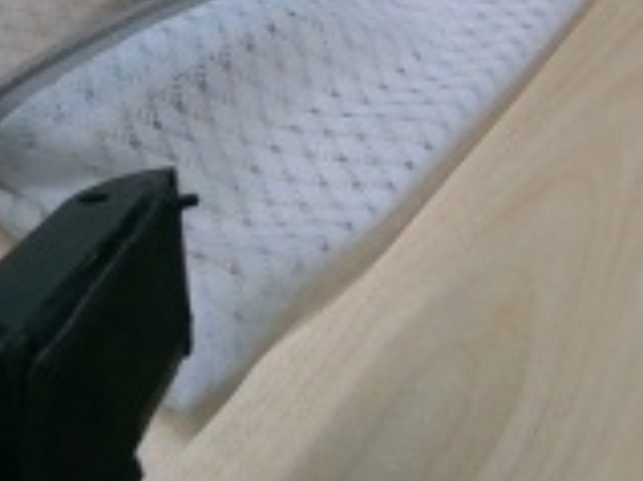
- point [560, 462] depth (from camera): 16.0 cm
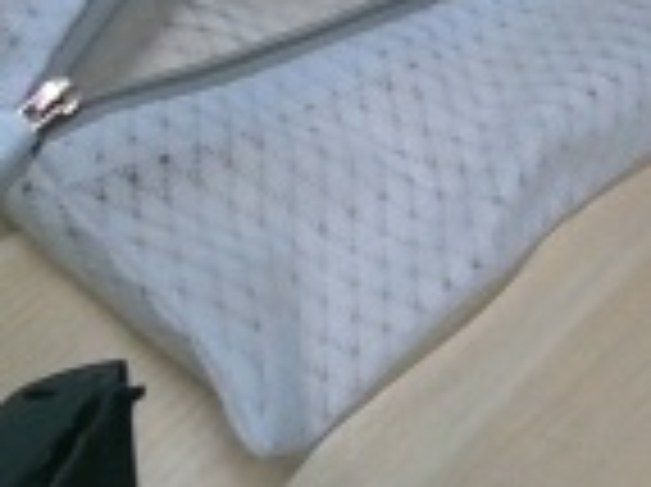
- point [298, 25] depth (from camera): 22.1 cm
